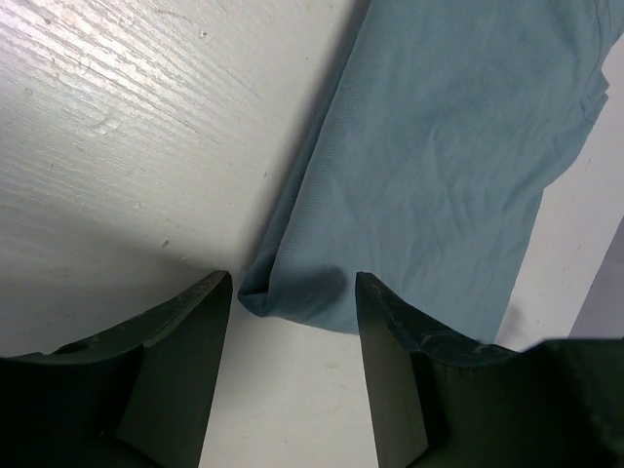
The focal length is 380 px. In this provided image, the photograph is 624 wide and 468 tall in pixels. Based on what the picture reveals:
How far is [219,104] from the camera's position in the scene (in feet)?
0.429

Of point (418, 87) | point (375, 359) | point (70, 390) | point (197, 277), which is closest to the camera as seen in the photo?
point (70, 390)

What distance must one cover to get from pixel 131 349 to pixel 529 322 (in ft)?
1.549

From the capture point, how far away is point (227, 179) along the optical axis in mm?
141

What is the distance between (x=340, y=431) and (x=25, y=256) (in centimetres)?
20.6

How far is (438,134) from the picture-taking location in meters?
0.181

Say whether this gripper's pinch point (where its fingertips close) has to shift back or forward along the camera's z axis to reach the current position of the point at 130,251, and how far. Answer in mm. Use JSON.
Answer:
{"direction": "back", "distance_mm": 24}

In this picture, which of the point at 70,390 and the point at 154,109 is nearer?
the point at 70,390

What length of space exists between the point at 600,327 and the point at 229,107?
0.735 metres

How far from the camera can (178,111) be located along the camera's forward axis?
0.123 metres

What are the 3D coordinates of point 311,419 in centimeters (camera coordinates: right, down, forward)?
(0.4, 10.4, 21.8)

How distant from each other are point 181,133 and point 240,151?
0.075 feet

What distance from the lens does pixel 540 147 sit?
0.814ft

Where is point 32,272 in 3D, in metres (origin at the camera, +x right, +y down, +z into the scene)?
(-0.079, 0.010, 0.110)

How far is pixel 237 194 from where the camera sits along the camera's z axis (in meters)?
0.145

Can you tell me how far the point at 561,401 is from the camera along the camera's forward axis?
0.035m

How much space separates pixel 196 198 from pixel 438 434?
0.345ft

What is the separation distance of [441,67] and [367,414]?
0.705 ft

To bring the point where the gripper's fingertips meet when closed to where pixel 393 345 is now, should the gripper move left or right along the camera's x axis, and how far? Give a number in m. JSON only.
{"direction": "right", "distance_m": 0.025}

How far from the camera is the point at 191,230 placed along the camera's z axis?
137 mm

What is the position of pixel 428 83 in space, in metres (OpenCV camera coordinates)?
(0.055, -0.068, 0.169)

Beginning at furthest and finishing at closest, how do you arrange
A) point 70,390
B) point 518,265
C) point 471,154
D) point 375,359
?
point 518,265 > point 471,154 > point 375,359 > point 70,390

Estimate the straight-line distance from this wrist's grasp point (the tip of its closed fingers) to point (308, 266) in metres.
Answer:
0.009

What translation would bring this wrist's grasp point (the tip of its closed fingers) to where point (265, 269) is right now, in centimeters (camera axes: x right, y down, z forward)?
(-1.0, -0.4, -0.1)

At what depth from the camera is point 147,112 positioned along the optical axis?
0.383 ft

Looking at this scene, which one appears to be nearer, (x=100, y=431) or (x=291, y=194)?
(x=100, y=431)

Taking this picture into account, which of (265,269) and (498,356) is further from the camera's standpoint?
(265,269)
